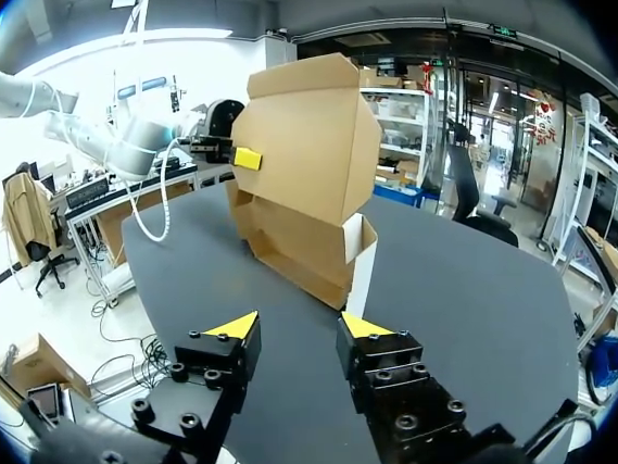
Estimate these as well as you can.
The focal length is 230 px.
1. From the camera, how far is the spot at (416, 360)? (Unit: inches) Leave out the unit.
2.9
2. Estimate how far from the lens the spot at (313, 70) is. (Unit: inches) Leave out the unit.
8.2
3. Report the depth value at the box at (304, 236). (Unit: inches) Leave out the unit.
14.2
4. Tell me how far into the scene the spot at (280, 402) sits, measured from the camera. (Unit: inches) Leave out the unit.
7.3
